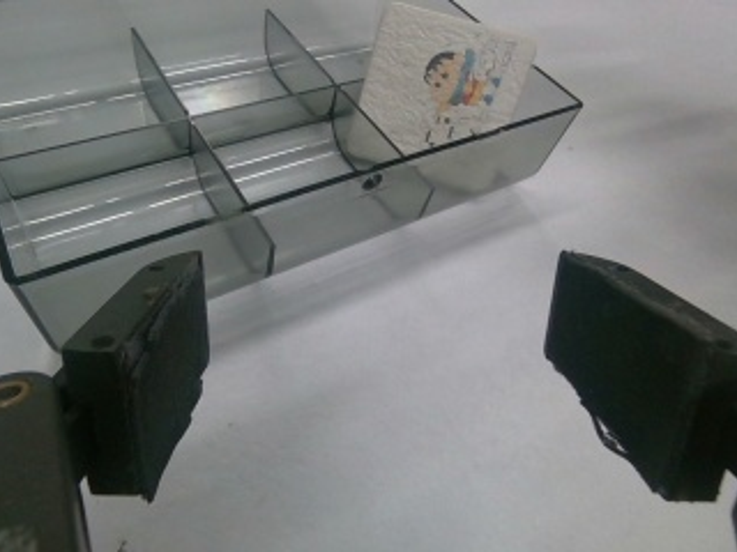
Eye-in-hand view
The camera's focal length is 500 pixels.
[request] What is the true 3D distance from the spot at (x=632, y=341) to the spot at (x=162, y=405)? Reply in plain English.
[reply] That's roughly 6.9 cm.
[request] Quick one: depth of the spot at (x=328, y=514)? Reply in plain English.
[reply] It's about 12.5 cm away.
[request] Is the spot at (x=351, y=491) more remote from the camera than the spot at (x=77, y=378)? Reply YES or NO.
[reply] YES.
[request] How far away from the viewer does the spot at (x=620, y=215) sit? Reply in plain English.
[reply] Around 22.1 cm.
